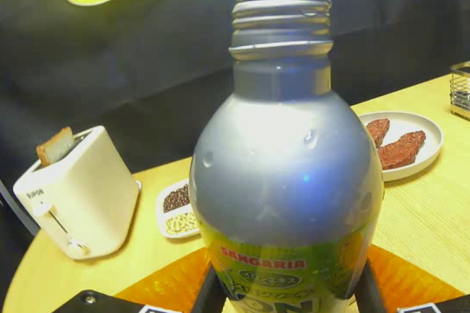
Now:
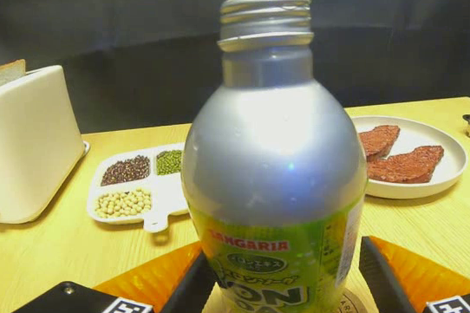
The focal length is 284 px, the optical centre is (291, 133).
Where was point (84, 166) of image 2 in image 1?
[143, 200]
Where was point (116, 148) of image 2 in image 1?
[165, 181]
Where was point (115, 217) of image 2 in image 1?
[183, 232]
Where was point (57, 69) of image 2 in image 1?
[101, 129]
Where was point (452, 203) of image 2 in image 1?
[433, 177]
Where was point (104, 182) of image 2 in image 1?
[166, 209]
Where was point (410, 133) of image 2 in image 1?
[398, 123]
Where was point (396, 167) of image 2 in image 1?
[384, 156]
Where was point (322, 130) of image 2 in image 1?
moved
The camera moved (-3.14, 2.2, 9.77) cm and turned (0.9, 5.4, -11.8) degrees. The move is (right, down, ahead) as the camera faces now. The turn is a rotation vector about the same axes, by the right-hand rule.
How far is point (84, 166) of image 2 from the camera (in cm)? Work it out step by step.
Same point in image 1: (143, 200)
Lens distortion: too large to triangulate
Depth: about 32.4 cm
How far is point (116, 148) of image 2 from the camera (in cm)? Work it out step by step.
Same point in image 1: (165, 181)
Lens distortion: too large to triangulate
Depth: about 37.9 cm
